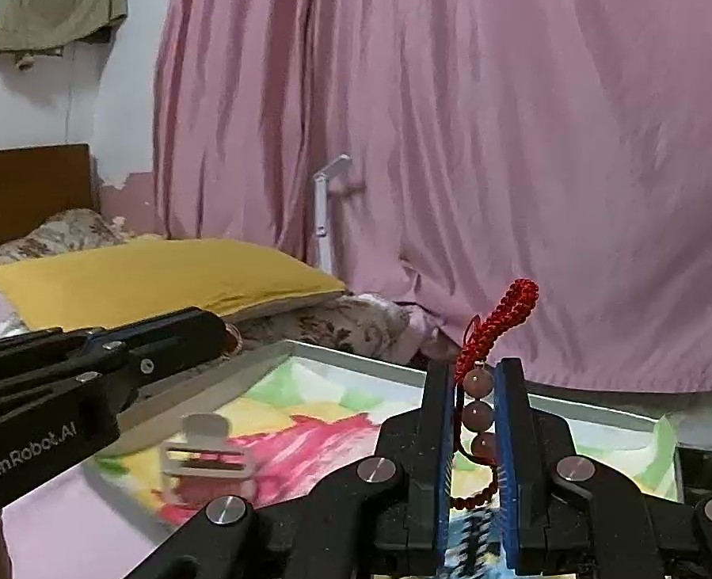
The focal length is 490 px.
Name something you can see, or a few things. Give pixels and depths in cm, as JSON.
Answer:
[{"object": "light blue watch", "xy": [483, 569], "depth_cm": 19.0}]

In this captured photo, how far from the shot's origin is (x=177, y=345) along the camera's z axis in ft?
0.52

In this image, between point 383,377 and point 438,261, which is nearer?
point 383,377

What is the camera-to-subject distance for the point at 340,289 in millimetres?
1007

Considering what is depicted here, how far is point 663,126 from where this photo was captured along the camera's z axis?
932 mm

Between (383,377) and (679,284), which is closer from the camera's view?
(383,377)

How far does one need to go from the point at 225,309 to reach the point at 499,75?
0.91 m

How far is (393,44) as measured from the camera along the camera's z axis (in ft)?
4.24

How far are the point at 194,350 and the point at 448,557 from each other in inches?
5.75

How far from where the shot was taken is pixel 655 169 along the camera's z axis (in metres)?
0.97

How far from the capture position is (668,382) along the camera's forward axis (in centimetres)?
107.4

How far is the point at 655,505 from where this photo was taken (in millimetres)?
66

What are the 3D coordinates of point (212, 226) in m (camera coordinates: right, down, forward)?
(-0.575, -0.234, 1.866)

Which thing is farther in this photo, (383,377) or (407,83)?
(407,83)

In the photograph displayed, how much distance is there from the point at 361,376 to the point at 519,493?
36.6cm

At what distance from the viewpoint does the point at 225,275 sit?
0.81 meters

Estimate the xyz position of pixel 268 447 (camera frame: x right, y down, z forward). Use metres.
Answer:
(-0.068, 0.117, 0.347)

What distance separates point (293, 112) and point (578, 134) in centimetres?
89.2
